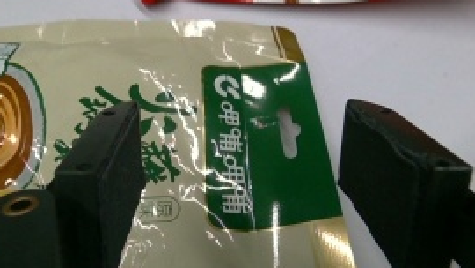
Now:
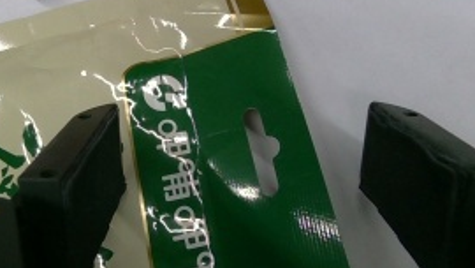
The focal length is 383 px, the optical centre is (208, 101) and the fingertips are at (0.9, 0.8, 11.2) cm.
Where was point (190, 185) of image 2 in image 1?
[237, 144]
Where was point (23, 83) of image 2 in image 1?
[133, 59]
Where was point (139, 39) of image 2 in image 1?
[214, 51]
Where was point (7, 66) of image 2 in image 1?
[121, 47]
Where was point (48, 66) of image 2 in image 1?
[150, 53]
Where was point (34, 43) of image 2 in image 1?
[140, 38]
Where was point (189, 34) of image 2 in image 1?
[247, 56]
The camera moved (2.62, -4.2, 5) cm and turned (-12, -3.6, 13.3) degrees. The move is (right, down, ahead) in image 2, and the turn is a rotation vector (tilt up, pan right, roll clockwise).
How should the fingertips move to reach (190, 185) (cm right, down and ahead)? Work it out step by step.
Same point in image 1: (237, 144)
Lens distortion: small
With the camera's turn undone = (237, 144) rotated by (12, 3.6, -13.3) degrees = (261, 53)
Shift in y = 53 - 185 = -132 px
Pixels from centre = 53 - 101 = -48 px
Depth = (focal length * move down - pixels from centre * move ahead) / shift = (383 * (-4.2) - (-48) * 5) / (-132) = (-1608.6 - (-240)) / (-132) = -1368.6 / (-132) = 10.4 cm
Right of the camera = (x - centre x) * depth / focal length = (190 - 208) * 10.4 / 383 = -0.5 cm
Down from the camera = (y - centre y) * depth / focal length = (185 - 101) * 10.4 / 383 = 2.3 cm
Offset = (right, down, depth) - fingertips = (-0.5, 2.3, 10.4) - (0.9, 0.8, 11.2) = (-1.4, 1.5, -0.8) cm
Between the fingers? maybe
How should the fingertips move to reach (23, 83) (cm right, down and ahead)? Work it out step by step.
Same point in image 1: (133, 59)
Lens distortion: small
With the camera's turn undone = (133, 59) rotated by (12, 3.6, -13.3) degrees = (138, -7)
Shift in x = 138 - 23 = 115 px
Pixels from centre = 138 - 208 = -70 px
Depth = (focal length * move right - pixels from centre * move ahead) / shift = (383 * 2.62 - (-70) * 5) / 115 = (1003.46 - (-350)) / 115 = 1353.46 / 115 = 11.8 cm
Right of the camera = (x - centre x) * depth / focal length = (23 - 208) * 11.8 / 383 = -5.7 cm
Down from the camera = (y - centre y) * depth / focal length = (83 - 101) * 11.8 / 383 = -0.6 cm
Offset = (right, down, depth) - fingertips = (-5.7, -0.6, 11.8) - (0.9, 0.8, 11.2) = (-6.6, -1.4, 0.6) cm
Between the fingers? no
